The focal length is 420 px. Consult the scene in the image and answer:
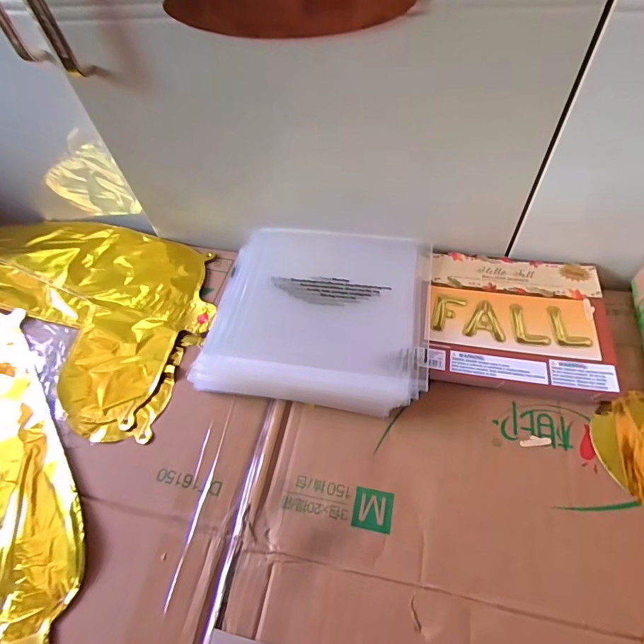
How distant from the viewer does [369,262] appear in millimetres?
491

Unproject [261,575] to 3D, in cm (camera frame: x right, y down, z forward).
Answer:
(-5.0, 20.9, 34.3)

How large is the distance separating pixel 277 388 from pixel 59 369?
25.5 cm

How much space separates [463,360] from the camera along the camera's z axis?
0.42m

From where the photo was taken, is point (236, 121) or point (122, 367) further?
point (236, 121)

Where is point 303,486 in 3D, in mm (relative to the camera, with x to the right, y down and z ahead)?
(-17, 150, 380)

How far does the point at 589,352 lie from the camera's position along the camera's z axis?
408 millimetres

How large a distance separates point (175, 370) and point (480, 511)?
0.33m

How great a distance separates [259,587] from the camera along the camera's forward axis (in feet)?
1.11

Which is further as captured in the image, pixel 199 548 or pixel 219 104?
pixel 219 104

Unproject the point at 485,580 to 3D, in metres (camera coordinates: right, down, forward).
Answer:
(0.130, 0.205, 0.330)

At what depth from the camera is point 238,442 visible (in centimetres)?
41.0

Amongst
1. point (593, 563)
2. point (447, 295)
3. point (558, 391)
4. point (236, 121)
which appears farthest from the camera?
point (236, 121)

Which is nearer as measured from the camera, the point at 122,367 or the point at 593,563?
the point at 593,563

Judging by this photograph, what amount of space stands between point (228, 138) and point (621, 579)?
1.945 feet

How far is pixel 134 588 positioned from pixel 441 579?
25.3 cm

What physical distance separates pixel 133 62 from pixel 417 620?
54.8 cm

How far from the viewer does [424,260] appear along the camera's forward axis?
0.49 m

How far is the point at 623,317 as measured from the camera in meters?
0.46

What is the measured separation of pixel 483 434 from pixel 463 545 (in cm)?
9.9

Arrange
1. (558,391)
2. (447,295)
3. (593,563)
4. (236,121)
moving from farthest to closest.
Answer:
(236,121), (447,295), (558,391), (593,563)

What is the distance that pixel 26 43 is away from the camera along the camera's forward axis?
0.42m

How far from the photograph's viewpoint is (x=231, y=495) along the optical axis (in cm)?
38.2
